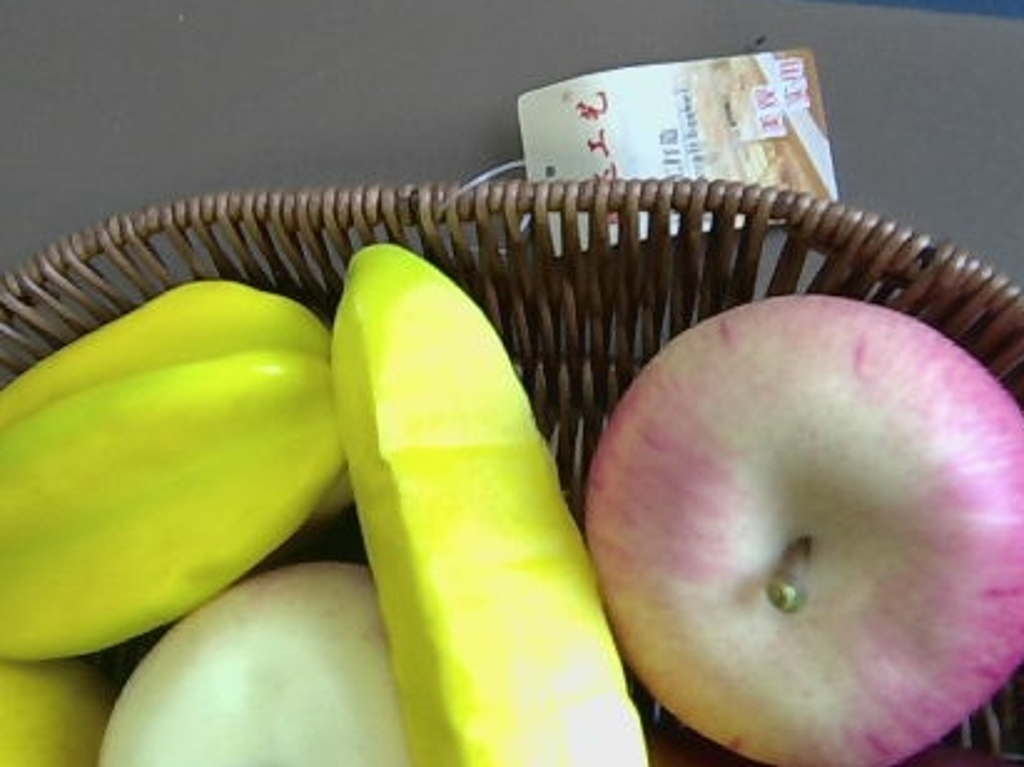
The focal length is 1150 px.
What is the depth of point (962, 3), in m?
0.271
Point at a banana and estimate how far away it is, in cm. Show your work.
Position in the image: (494, 618)
Opposite edges: (379, 599), (583, 552)
Size in pixels = √((583 − 379)² + (599 − 552)²) = 209 px
True size ≈ 3.6 cm
Distance = focal length × true size ÷ size in pixels = 1150 × 3.6 ÷ 209 = 19.8 cm
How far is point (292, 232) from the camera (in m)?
0.254
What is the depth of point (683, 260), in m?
0.245
